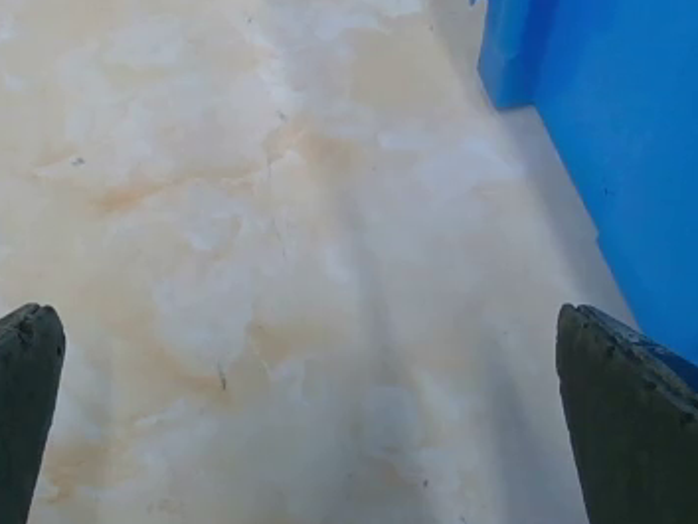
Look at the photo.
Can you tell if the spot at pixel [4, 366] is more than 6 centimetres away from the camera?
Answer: Yes.
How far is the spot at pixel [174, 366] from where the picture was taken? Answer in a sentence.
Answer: It's about 20.7 centimetres away.
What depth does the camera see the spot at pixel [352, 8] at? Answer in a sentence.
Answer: It's roughly 25.7 centimetres from the lens.
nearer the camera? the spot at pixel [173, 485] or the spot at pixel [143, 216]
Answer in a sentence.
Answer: The spot at pixel [173, 485] sits closer.
